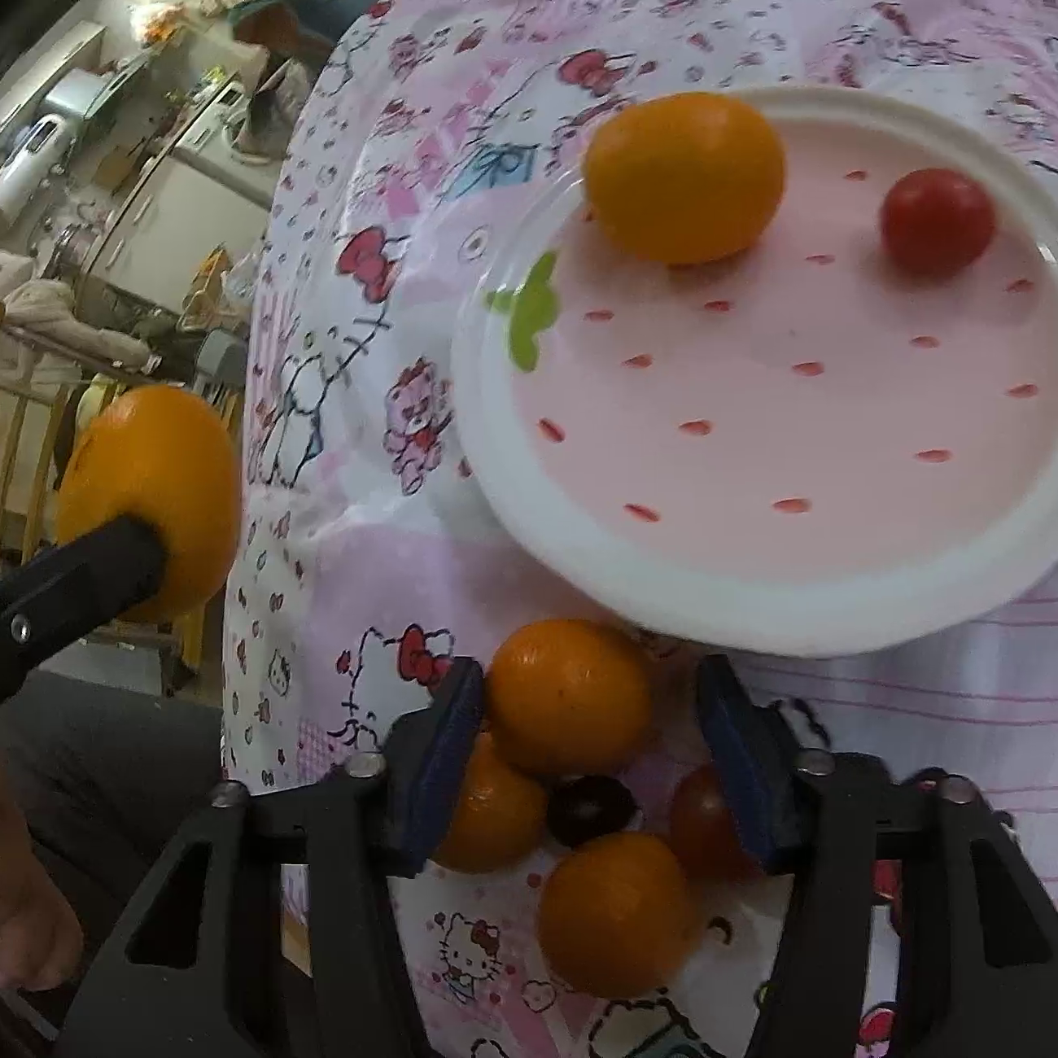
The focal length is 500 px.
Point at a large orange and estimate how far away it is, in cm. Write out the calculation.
Pixel: (567, 684)
Edge pixels: (487, 701), (649, 692)
Size in the image = √((649 − 487)² + (701 − 692)²) = 162 px
Real size ≈ 3.7 cm
Depth = focal length × real size / size in the image = 500 × 3.7 / 162 = 11.4 cm
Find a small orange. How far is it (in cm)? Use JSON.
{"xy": [684, 177], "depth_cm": 11.0}
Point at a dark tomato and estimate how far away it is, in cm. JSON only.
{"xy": [937, 218], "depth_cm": 9.0}
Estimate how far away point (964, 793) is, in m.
0.061
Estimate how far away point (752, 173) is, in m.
0.106
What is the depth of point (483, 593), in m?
0.153
